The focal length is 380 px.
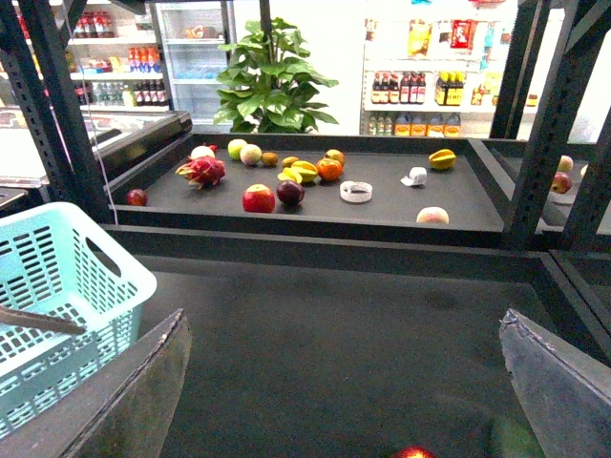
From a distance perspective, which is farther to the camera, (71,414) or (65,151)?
(65,151)

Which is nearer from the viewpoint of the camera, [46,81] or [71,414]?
[71,414]

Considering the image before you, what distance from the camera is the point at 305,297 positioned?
0.783 m

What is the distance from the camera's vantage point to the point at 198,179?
4.103 feet

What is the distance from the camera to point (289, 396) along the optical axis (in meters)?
0.590

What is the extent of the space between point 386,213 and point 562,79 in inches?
21.22

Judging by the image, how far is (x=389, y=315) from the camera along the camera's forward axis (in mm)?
731

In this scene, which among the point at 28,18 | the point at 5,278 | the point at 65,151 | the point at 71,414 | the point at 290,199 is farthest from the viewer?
the point at 290,199

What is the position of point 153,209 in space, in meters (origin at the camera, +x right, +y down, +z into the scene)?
(-0.405, -0.064, 1.004)

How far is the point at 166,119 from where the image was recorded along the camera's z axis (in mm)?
1508

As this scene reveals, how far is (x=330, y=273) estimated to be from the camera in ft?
2.780

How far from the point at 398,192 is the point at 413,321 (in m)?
0.582

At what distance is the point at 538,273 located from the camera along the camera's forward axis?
0.765m

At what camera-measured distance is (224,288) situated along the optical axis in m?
0.813

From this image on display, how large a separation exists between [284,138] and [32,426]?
157.3 cm

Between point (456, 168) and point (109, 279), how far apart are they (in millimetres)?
1199

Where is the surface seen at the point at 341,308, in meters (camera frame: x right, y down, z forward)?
(0.069, 0.148, 0.750)
